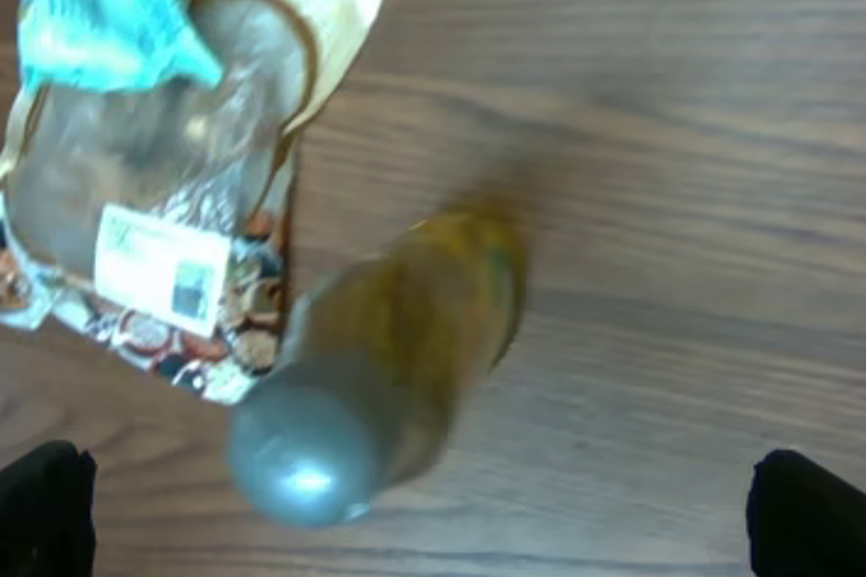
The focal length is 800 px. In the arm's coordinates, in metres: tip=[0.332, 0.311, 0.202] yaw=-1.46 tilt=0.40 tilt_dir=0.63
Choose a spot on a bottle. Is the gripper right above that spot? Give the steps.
Bottle: pixel (341, 421)
Where the gripper would land: (559, 247)
Offset right in the image: about -0.027 m
Offset up in the image: about -0.011 m
Image right, in the arm's axes = (cos(yaw), sin(yaw)) = (cos(-1.46), sin(-1.46)) = (0.111, -0.994)
Image up, in the arm's axes = (-sin(yaw), cos(yaw)) = (0.994, 0.111)
Move = offset right * image right + offset up * image up = -0.027 * (0.111, -0.994) + (-0.011) * (0.994, 0.111) = (-0.014, 0.026) m
Goal = tip + move = (0.332, 0.311) + (-0.014, 0.026) = (0.318, 0.337) m
Length of the move = sqrt((-0.014)^2 + 0.026^2) = 0.030 m
Lined up (within 0.02 m)? 0.030 >= 0.02, so no
